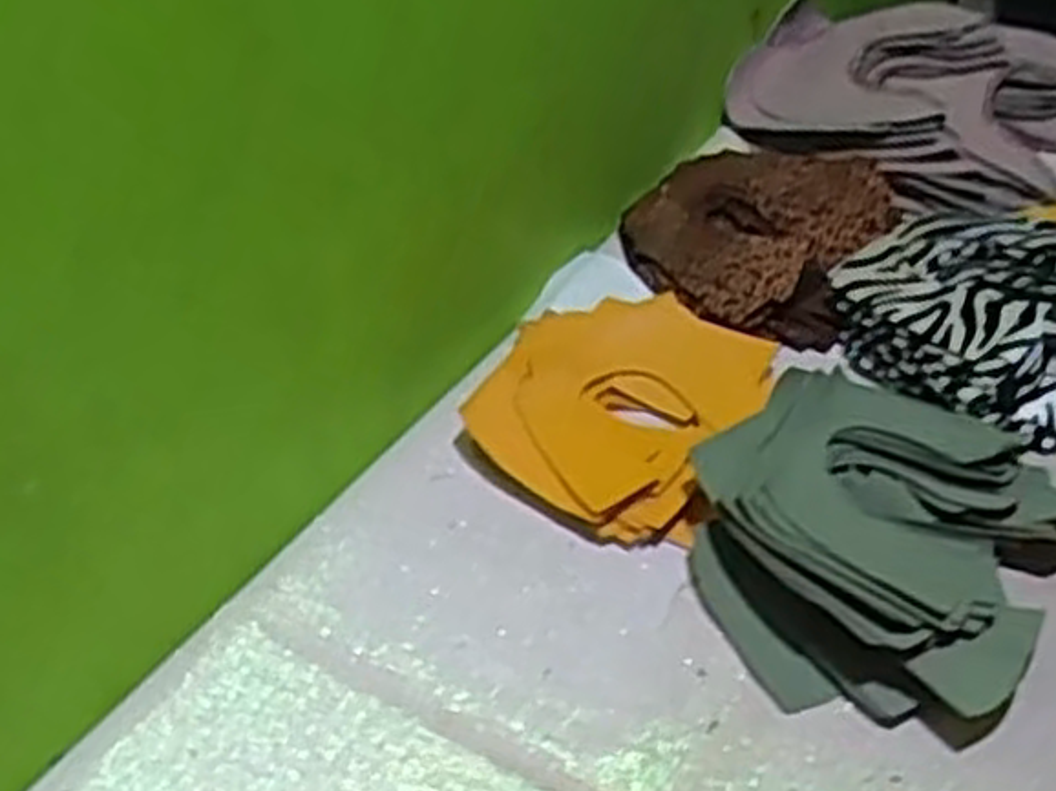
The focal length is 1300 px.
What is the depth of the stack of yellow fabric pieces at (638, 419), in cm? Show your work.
Edge pixels: (672, 296), (542, 506)
Physical size ≈ 15.4 cm
Apparent size = √((672 − 542)² + (506 − 296)²) = 247 px
Distance = focal length × physical size / apparent size = 1300 × 15.4 / 247 = 81.1 cm
